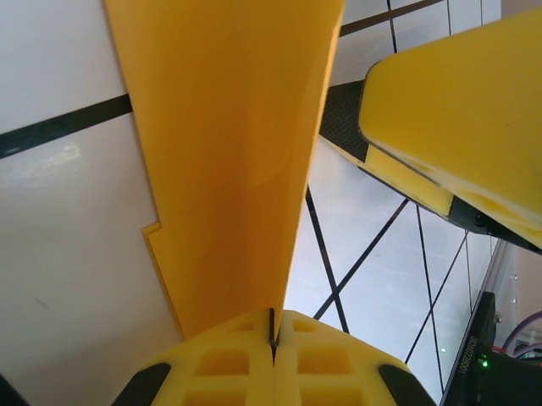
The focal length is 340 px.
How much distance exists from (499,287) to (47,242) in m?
0.53

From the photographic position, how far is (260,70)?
0.326ft

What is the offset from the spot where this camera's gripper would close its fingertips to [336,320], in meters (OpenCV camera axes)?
(0.029, 0.017, 0.056)

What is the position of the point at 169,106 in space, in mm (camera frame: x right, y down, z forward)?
(-25, -24, 82)

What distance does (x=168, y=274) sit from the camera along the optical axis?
87 millimetres

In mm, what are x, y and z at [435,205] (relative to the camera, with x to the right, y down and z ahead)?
(61, 0, 123)

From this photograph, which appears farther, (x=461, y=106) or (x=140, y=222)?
(x=140, y=222)

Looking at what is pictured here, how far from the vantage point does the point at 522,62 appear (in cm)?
4.8

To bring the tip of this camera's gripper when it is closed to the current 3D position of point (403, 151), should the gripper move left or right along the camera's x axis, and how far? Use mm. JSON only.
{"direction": "right", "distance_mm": 23}

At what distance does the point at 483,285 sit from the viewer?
0.38 metres

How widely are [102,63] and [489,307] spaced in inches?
17.37

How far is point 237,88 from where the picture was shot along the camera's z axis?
95 mm

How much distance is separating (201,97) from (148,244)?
4.0 centimetres

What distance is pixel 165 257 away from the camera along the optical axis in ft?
0.28

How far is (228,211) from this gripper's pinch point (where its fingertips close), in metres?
0.04

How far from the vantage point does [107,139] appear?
7.4cm

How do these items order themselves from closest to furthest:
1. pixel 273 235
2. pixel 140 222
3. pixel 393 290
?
pixel 140 222 < pixel 273 235 < pixel 393 290

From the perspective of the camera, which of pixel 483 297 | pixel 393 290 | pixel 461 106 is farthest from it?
pixel 483 297

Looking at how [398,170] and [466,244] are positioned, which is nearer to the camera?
[398,170]

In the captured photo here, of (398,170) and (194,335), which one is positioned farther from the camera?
(398,170)

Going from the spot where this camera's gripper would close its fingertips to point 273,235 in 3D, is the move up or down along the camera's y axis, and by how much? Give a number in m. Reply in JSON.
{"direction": "up", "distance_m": 0.025}

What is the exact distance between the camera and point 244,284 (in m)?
0.10

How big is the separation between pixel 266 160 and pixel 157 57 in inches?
1.61

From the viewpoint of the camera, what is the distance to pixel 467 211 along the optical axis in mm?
125

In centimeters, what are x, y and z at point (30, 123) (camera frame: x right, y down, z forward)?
(-4.6, -1.5, 6.3)

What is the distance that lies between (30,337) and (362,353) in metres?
0.07

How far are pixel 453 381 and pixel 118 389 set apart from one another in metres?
0.33
